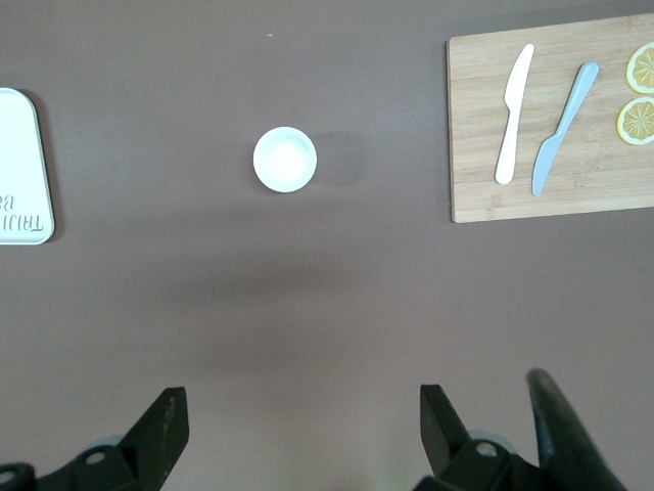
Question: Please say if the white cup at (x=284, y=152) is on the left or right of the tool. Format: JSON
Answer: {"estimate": "left"}

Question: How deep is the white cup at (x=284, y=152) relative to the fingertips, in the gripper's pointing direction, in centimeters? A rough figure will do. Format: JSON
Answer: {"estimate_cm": 33}

